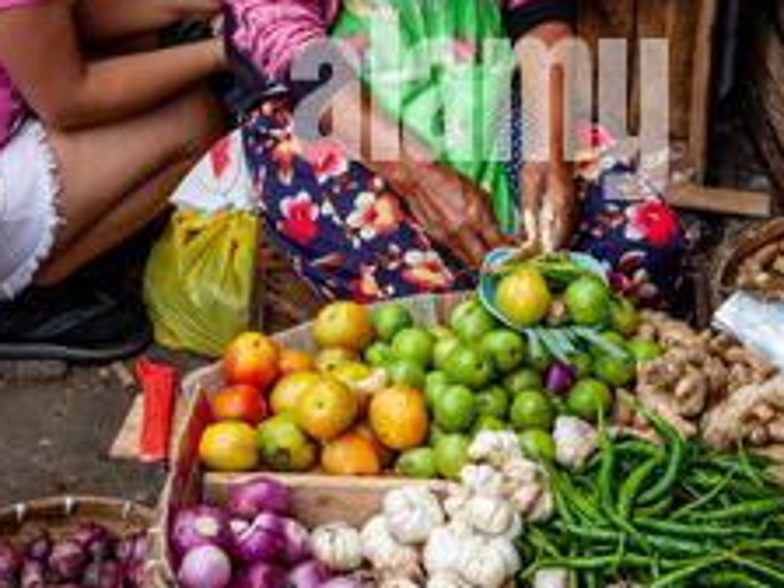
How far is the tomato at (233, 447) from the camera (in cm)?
204.1
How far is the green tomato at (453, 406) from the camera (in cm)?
207.4
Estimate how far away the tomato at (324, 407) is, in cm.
207.8
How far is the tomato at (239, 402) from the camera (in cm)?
212.7
